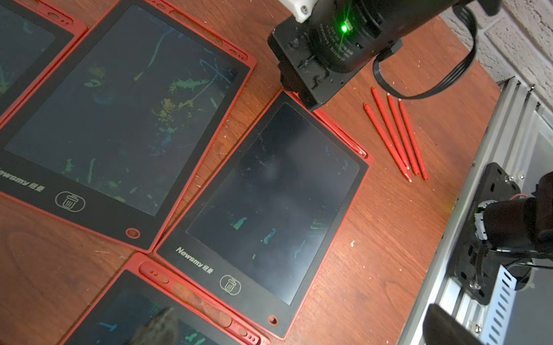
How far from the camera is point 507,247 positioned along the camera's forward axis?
292mm

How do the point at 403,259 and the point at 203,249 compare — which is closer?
the point at 203,249

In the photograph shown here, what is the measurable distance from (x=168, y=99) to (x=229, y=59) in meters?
0.08

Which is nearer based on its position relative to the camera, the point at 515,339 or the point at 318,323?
the point at 318,323

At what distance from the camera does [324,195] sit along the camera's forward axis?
28.3 centimetres

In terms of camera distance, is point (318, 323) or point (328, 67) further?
point (318, 323)

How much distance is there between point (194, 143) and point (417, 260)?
292 millimetres

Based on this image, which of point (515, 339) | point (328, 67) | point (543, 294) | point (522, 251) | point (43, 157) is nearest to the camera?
point (328, 67)

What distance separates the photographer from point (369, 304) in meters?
0.27

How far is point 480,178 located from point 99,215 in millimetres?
473

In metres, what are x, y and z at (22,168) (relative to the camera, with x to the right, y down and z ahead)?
(-0.199, -0.003, 0.222)

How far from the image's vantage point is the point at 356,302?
267mm

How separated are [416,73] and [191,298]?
0.41m

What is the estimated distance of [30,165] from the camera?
0.22 meters

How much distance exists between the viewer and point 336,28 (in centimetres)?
16.7

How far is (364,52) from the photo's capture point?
0.17 metres

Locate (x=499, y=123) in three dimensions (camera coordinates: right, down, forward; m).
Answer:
(0.387, -0.079, 0.394)

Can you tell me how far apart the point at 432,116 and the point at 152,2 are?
15.25 inches

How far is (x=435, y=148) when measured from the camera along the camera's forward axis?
34.6 cm

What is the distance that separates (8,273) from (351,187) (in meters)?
0.30

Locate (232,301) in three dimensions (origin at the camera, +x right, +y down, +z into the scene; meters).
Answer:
(-0.039, 0.111, 0.237)

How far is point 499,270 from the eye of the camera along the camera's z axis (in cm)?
32.5

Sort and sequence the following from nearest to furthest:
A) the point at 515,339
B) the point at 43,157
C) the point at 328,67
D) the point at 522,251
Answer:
1. the point at 328,67
2. the point at 43,157
3. the point at 522,251
4. the point at 515,339
